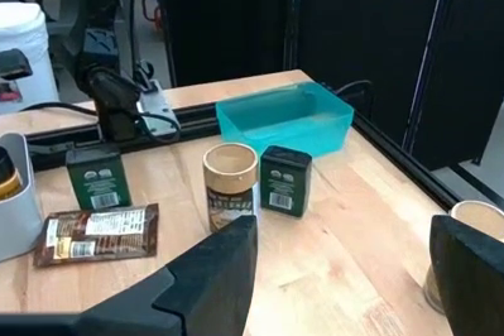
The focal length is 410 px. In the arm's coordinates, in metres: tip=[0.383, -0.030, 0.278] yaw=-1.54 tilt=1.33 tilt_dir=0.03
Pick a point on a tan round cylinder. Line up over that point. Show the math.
Tan round cylinder: at (476, 214)
Where the gripper would land: below the picture
Error right in the picture: about 0.150 m
Error up in the picture: about 0.208 m
Picture right, in the arm's axes = (cos(yaw), sin(yaw)) = (cos(-1.54), sin(-1.54)) = (0.031, -1.000)
Picture up, in the arm's axes = (-sin(yaw), cos(yaw)) = (1.000, 0.031)
Move = error right * picture right + error up * picture up = 0.150 * (0.031, -1.000) + 0.208 * (1.000, 0.031) = (0.213, -0.144) m
Goal = tip + move = (0.383, -0.030) + (0.213, -0.144) = (0.596, -0.174) m
Distance to move = sqrt(0.213^2 + (-0.144)^2) = 0.257 m
Lined up already (within 0.02 m)? 0.257 >= 0.02, so no
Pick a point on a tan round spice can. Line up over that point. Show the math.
Tan round spice can: at (230, 158)
Where the gripper would land: below the picture
Error right in the picture: about -0.091 m
Error up in the picture: about 0.285 m
Picture right, in the arm's axes = (cos(yaw), sin(yaw)) = (cos(-1.54), sin(-1.54)) = (0.031, -1.000)
Picture up, in the arm's axes = (-sin(yaw), cos(yaw)) = (1.000, 0.031)
Move = error right * picture right + error up * picture up = -0.091 * (0.031, -1.000) + 0.285 * (1.000, 0.031) = (0.282, 0.100) m
Goal = tip + move = (0.383, -0.030) + (0.282, 0.100) = (0.665, 0.070) m
Distance to move = sqrt(0.282^2 + 0.100^2) = 0.299 m
Lined up already (within 0.02 m)? 0.299 >= 0.02, so no
